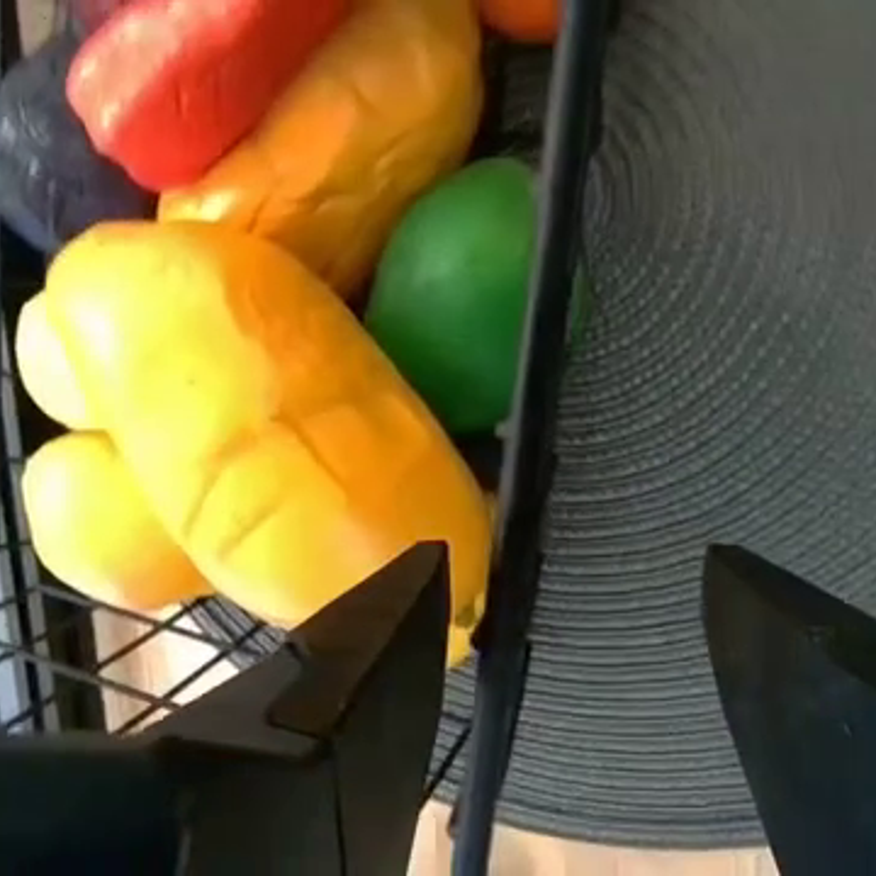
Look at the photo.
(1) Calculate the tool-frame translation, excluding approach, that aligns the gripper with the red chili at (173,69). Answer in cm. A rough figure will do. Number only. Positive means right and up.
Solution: [-8, 7]
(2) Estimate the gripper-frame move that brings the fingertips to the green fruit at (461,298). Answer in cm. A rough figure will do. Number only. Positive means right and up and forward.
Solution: [-2, 3, 8]
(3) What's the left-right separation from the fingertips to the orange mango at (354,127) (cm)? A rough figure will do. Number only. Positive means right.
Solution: -5
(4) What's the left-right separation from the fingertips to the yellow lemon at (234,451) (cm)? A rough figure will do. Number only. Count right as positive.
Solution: -6
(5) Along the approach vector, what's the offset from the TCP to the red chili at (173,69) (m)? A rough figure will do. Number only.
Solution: 0.07
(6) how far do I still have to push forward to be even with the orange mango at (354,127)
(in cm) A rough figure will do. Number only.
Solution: 8
